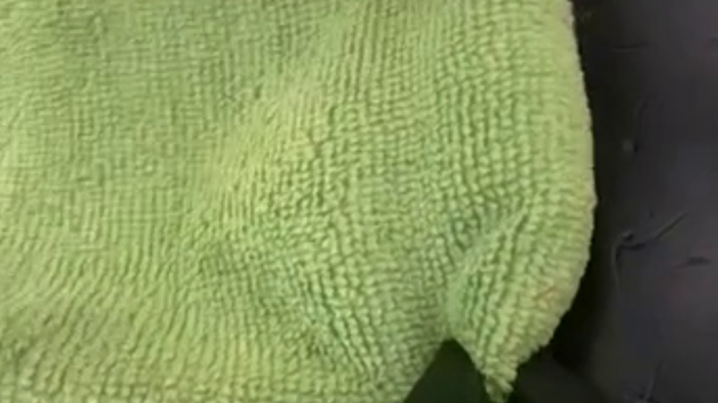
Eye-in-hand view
### How far is the spot at pixel 518,157 from me, looking through this camera? Spell it out.
One hundred nine millimetres

### closer one? the spot at pixel 575,276 / the spot at pixel 9,393
The spot at pixel 575,276

### Measure the spot at pixel 9,393 to the spot at pixel 147,168, straight line. Spell it out.
Fifty-three millimetres

### the depth at the spot at pixel 399,232? Spell it out.
One hundred twenty millimetres

### So how far is the spot at pixel 518,157 from the spot at pixel 512,335? Spell it out.
Twenty-nine millimetres

### The spot at pixel 147,168 or the spot at pixel 512,335: which one is nearer the camera?
The spot at pixel 512,335

### Less than 300 millimetres from the camera: is that where the spot at pixel 625,197 is?
Yep

### I'm wondering how far the spot at pixel 575,276 is from the spot at pixel 399,232. Spell it out.
Thirty-two millimetres

